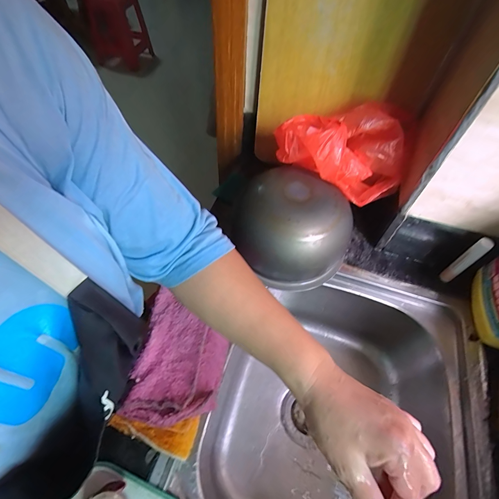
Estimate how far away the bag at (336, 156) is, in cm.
52.1
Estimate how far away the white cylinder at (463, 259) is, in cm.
52.6
